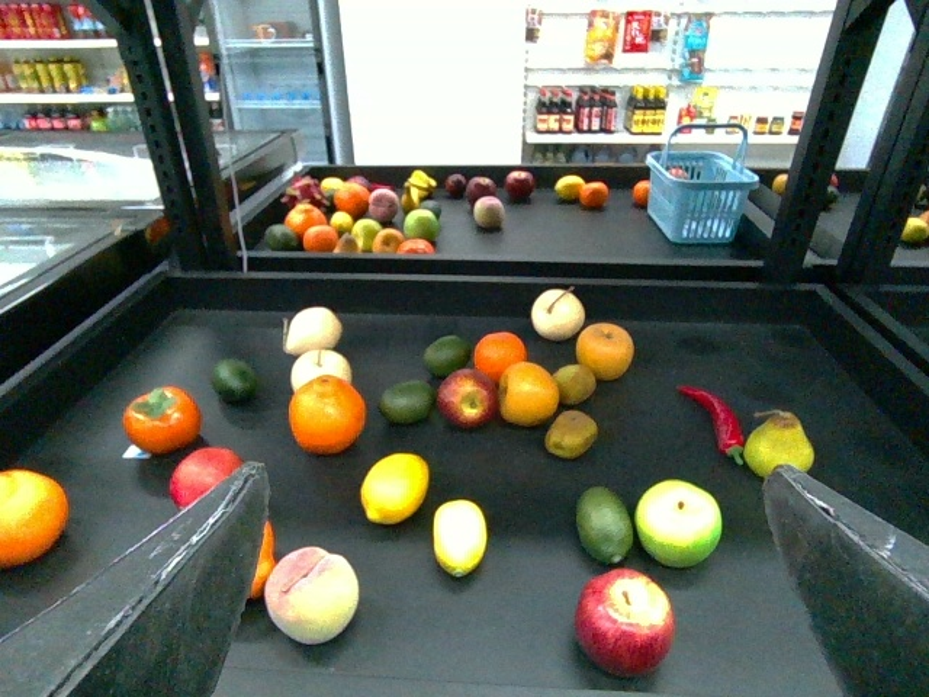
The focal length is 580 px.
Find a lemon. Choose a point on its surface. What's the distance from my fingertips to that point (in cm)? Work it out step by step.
Where the fingertips would meet: pixel (510, 485), depth ≈ 10.0 cm
Lemon: pixel (395, 487), depth ≈ 62.1 cm
Forward = object depth − fingertip depth = 62.1 − 10.0 = 52.1 cm
Right of the fingertips ≈ -8.2 cm
Down from the fingertips ≈ 11.9 cm
Straight-line distance = √(forward² + right² + down²) = √(52.1² + (-8.2)² + 11.9²) = 54.1 cm
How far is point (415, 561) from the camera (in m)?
0.599
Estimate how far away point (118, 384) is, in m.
0.879
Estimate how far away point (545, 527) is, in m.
0.633
